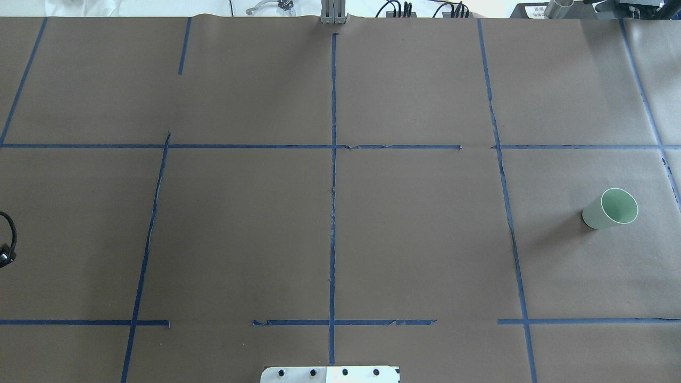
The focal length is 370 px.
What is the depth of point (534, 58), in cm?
99.1
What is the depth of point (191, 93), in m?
0.94
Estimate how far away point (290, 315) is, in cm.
75.9
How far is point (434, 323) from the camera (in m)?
0.76
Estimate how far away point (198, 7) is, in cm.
119.1
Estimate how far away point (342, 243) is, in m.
0.81
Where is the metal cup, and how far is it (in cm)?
(553, 9), 107.6 cm
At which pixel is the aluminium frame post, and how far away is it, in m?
(333, 11), 0.991 m
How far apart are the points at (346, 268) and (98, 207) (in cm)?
57.0
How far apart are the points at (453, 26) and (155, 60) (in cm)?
80.7
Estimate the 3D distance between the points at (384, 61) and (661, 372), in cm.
90.5
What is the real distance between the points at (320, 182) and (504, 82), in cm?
55.3
